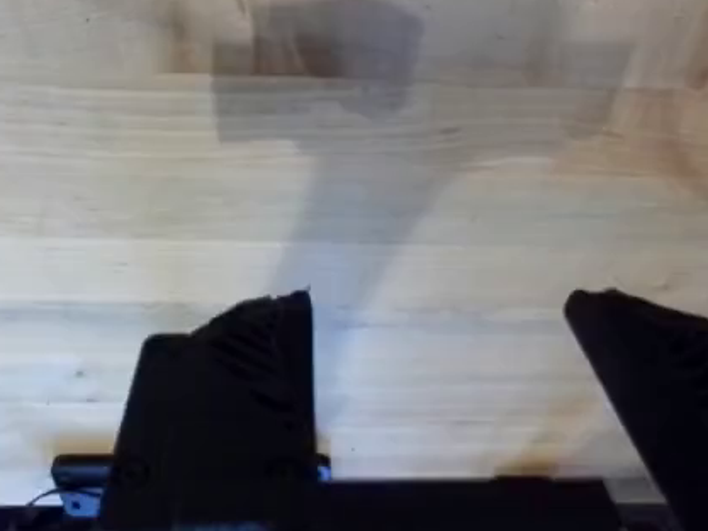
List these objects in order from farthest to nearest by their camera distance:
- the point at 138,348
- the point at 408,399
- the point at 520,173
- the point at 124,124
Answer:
the point at 408,399 → the point at 138,348 → the point at 520,173 → the point at 124,124

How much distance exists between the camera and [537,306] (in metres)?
0.373

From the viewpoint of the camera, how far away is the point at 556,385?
423 mm

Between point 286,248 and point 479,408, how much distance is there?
0.192 m

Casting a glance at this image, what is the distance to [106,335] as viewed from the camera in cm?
35.7

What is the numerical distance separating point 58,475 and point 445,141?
0.355 metres

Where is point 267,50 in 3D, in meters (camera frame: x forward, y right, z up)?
(0.259, -0.037, 0.091)

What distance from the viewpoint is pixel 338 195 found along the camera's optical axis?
309mm

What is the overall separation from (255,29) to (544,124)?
0.139 meters

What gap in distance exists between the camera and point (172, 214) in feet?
1.006

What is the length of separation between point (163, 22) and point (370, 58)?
0.287 feet

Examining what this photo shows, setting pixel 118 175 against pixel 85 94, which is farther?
pixel 118 175

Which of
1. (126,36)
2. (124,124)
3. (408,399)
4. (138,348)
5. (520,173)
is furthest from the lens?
(408,399)

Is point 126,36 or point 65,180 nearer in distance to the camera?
point 126,36

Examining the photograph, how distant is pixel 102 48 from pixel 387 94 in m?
0.124

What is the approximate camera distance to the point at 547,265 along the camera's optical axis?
1.157 ft

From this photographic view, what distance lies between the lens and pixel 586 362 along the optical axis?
0.408m

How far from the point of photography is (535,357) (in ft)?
1.319

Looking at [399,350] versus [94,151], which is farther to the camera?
[399,350]

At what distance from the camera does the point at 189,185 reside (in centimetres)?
29.7

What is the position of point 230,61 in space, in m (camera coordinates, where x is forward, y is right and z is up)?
(0.260, -0.053, 0.087)

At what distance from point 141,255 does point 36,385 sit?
5.32 inches

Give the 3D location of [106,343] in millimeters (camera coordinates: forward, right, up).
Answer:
(361, -149, -47)
